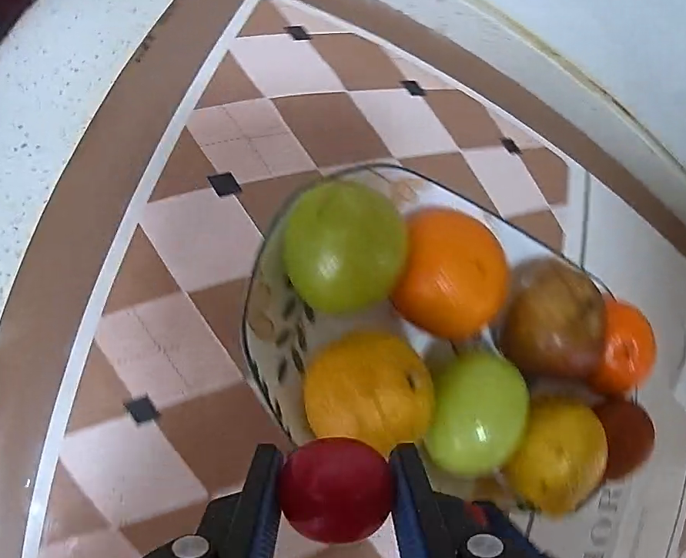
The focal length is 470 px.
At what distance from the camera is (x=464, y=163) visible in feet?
0.992

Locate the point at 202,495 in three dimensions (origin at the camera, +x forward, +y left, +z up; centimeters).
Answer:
(20.4, 6.8, -10.3)

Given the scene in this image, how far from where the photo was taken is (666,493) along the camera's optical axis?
33.6cm

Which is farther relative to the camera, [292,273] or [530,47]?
[530,47]

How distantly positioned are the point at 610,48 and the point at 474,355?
258 millimetres

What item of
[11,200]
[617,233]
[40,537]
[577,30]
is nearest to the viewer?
[40,537]

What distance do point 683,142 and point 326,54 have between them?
0.314 meters

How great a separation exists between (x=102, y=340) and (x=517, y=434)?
20.6 cm

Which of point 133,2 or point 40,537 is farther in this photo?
point 133,2

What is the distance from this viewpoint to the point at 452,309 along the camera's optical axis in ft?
0.705

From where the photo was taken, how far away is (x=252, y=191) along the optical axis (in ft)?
0.803

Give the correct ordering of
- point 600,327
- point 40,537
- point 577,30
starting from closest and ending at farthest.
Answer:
point 40,537, point 600,327, point 577,30

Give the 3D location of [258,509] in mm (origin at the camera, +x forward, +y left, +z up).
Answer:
(87, 17, -47)

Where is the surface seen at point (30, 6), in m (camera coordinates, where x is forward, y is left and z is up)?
(0.215, 0.194, 0.181)

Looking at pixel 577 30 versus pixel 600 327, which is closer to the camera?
pixel 600 327

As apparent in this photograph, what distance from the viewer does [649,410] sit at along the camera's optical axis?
33.8cm

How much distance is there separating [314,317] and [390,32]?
21.3cm

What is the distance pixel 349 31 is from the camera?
0.292 m

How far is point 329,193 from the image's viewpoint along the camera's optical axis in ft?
0.640

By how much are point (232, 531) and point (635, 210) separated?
16.99 inches

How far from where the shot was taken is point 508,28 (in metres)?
0.293

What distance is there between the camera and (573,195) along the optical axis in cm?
34.1

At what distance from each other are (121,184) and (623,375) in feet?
1.014
